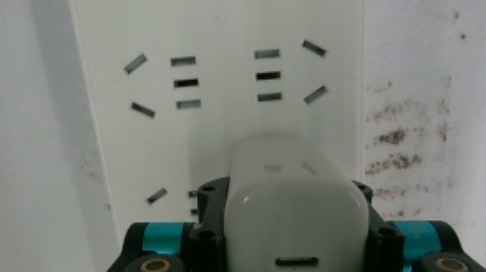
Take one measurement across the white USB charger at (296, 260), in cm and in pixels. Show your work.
Physical size ≈ 3.0 cm
Endpoints: (228, 260), (364, 260)
Size in pixels = 364 - 228 = 136 px
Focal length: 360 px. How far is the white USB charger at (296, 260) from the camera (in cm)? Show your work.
Distance = focal length · physical size / size in pixels = 360 · 3.0 / 136 = 7.9 cm
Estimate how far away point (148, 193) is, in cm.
12.0
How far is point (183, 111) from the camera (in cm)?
11.3
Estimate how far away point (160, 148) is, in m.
0.116
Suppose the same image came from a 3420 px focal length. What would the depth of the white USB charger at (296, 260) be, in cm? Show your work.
Distance = focal length · physical size / size in pixels = 3420 · 3.0 / 136 = 75.4 cm
